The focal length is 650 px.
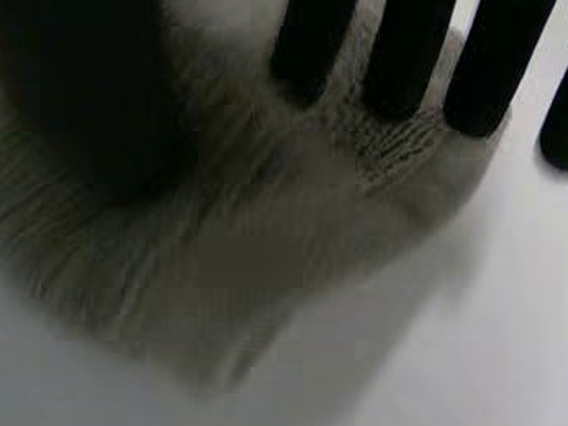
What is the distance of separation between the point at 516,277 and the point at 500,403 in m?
0.048

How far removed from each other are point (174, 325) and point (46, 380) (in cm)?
2.7

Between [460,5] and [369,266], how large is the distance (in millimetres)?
187

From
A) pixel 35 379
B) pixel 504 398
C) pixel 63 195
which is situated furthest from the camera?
pixel 504 398

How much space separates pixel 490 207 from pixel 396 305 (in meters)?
0.066

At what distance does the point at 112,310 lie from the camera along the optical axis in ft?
0.428

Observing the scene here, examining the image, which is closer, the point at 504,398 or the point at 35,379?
the point at 35,379

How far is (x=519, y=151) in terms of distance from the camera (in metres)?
0.247

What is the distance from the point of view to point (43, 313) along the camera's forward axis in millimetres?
124

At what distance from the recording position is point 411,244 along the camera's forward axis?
18.3 cm

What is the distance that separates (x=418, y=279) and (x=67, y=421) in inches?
3.91

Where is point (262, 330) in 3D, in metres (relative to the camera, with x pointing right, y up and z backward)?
(-0.004, -0.026, -0.145)

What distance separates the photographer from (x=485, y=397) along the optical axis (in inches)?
6.53

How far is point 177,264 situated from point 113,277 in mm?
14

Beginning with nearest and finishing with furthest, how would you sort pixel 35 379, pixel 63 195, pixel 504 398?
pixel 35 379 < pixel 63 195 < pixel 504 398

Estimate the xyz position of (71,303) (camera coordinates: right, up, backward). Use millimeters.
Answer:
(-40, -17, -127)

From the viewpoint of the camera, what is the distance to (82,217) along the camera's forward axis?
0.137 metres

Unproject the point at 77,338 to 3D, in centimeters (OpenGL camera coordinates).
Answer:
(-3.8, -2.3, -12.5)

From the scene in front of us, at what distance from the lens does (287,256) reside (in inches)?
6.23

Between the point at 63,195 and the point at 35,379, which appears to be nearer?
the point at 35,379

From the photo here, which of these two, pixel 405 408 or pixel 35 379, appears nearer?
pixel 35 379

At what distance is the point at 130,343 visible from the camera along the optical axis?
0.423 ft

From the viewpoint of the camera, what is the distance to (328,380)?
14.6 cm
